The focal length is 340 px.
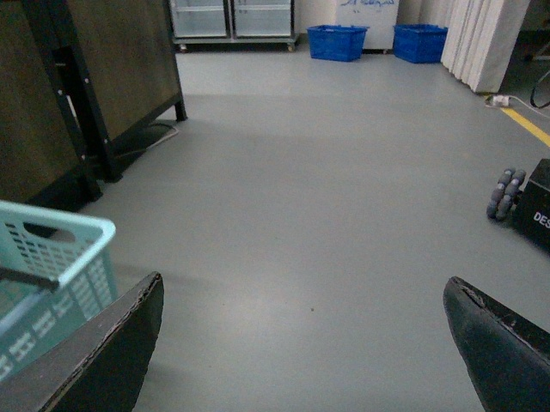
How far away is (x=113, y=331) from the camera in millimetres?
73

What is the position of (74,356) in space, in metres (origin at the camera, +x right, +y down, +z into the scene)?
(-0.040, 0.029, 0.067)

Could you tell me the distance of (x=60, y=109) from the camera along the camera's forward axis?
37.70 inches

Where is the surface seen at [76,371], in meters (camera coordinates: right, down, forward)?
(-0.037, 0.030, 0.063)

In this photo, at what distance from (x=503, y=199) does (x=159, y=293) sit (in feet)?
3.662

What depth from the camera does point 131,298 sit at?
84 mm

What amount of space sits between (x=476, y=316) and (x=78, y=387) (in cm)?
9.0

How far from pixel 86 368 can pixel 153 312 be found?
0.086 feet

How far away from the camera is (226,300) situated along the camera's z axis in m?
0.750

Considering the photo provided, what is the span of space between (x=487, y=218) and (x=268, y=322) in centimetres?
73.4

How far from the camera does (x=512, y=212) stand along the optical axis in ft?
3.169

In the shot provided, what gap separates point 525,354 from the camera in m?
0.071

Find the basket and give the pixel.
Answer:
[60, 236]

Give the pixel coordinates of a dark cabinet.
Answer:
(120, 60)

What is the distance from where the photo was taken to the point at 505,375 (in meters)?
0.077

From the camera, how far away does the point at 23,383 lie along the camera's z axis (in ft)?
0.201

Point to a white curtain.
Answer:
(491, 39)
